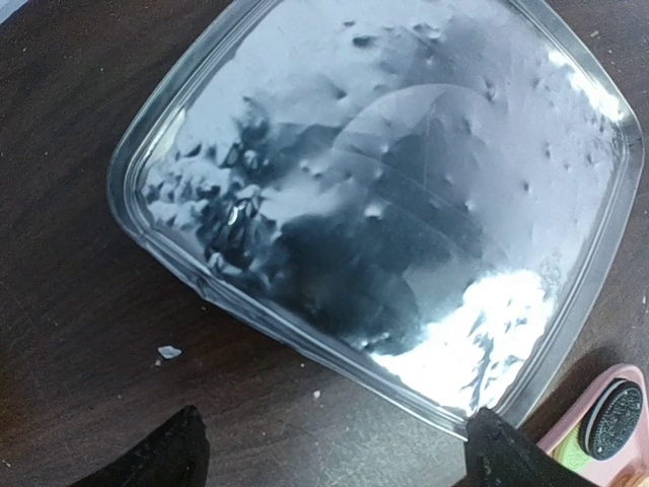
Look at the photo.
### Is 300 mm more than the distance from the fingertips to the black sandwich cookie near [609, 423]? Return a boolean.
True

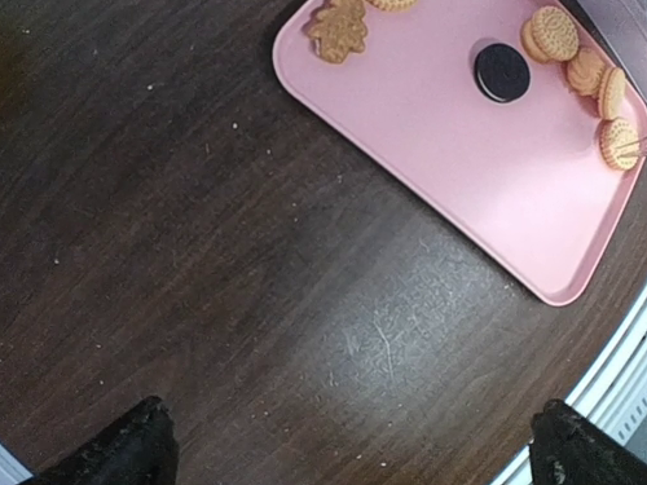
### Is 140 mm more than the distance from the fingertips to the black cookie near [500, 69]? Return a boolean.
False

